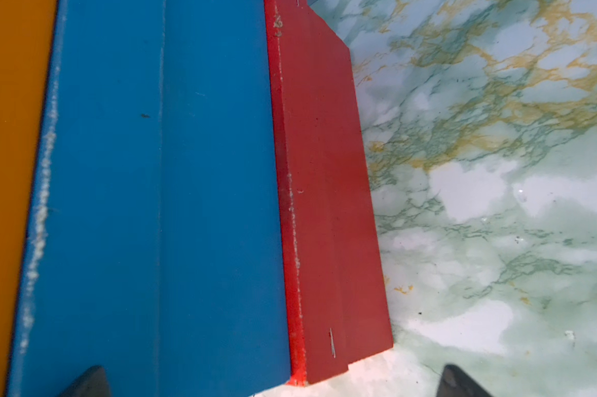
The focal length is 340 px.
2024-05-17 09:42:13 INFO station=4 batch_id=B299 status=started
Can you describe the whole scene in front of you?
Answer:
Three flat-sided objects coloured orange, blue and red sit next to each other on the left, with pale worn edges on some of them. To the right is a shiny marble-patterned surface, and two dark blurry tips, probably my gripper's, show at the bottom edge.
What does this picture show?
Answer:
It shows red, blue and orange flat-sided objects, possibly folders or booklets, side by side on a marbled surface.
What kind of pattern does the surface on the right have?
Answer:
It has a marbled pattern with green and yellowish-brown veins on a pale background.
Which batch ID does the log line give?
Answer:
Batch B299
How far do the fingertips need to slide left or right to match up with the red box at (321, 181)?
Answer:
Right 3.6cm
